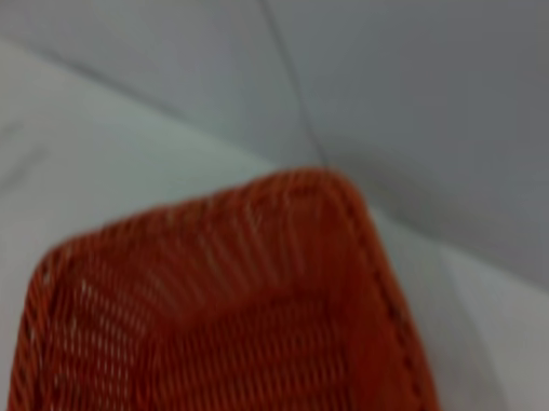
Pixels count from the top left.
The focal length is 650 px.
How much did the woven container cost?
The photo can't show what it cost, so I can't tell.
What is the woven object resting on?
A pale, whitish surface.
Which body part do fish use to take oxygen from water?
Most fish use their gills to take oxygen from water.
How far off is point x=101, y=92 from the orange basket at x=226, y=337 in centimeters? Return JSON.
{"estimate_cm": 34.0}
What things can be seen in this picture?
I can see a reddish-orange woven basket, a pale surface under it, and greyish panels with a dark seam behind it.
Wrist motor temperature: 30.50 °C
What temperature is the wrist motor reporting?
The wrist motor is reporting 30.50 °C.
